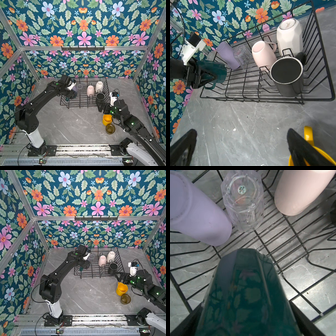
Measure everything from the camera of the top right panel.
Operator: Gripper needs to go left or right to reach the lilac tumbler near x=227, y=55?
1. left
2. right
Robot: 1. left
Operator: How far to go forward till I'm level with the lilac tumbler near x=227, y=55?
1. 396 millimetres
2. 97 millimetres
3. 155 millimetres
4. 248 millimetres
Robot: 1. 396 millimetres
